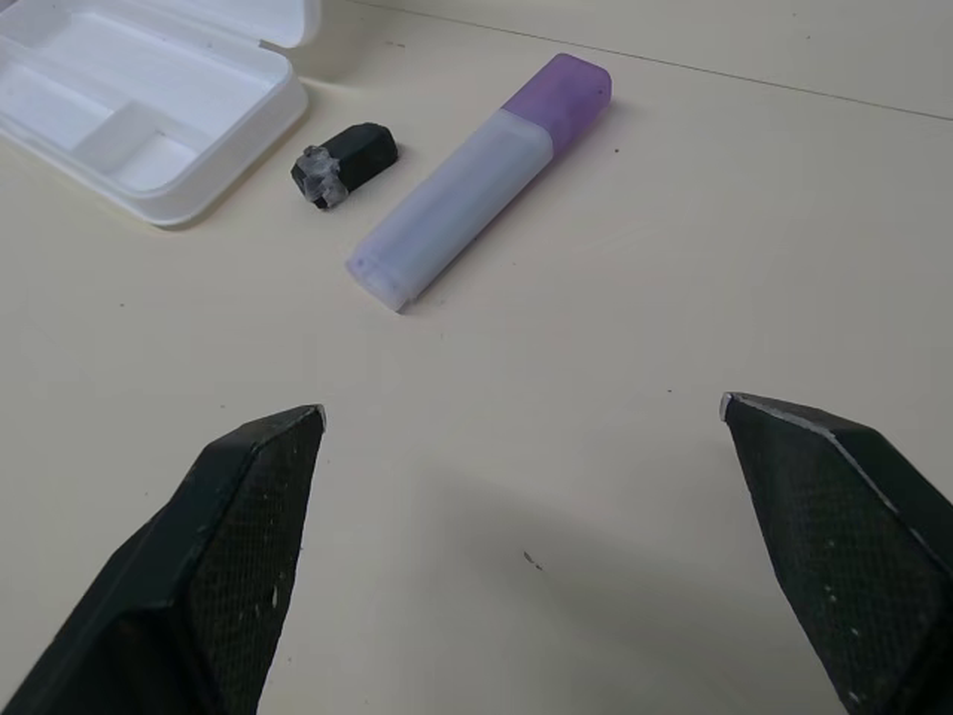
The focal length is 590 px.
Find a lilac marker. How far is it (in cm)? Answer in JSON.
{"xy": [451, 207], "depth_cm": 18.7}
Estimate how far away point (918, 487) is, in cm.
6.5
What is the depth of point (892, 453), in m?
0.070
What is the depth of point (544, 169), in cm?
21.5
